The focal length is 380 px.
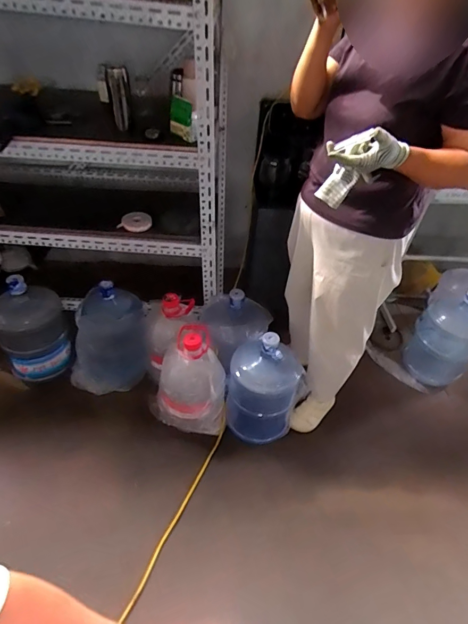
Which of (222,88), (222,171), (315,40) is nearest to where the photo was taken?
(315,40)

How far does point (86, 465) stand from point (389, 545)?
1093 millimetres

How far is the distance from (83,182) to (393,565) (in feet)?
6.305

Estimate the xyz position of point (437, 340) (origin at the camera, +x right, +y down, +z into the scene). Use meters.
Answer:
(0.948, 0.135, 1.769)

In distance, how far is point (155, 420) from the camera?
1505 mm

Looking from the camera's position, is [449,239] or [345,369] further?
[449,239]

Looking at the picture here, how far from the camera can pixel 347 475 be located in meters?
1.409

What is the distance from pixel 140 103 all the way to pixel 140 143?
24.1 cm

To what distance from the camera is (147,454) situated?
56.51 inches

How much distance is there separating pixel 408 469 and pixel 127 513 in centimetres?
104.6

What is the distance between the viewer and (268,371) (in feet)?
4.312

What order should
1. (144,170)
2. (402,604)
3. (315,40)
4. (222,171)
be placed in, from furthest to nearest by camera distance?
(144,170) > (222,171) > (402,604) > (315,40)

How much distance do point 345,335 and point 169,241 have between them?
2.383 feet

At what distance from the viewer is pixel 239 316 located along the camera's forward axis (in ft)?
4.920

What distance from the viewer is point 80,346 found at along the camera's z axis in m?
1.474

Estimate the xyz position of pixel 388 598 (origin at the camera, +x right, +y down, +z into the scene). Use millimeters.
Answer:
(475, 881, 1172)

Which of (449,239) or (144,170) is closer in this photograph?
(144,170)

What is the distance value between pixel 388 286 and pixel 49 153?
1075 mm

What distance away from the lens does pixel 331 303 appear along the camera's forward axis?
3.881ft

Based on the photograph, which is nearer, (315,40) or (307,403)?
(315,40)

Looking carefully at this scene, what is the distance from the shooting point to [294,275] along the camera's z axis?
1339mm

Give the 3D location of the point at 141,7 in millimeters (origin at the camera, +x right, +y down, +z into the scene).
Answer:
(-220, -724, 904)

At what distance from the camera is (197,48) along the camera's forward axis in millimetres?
961
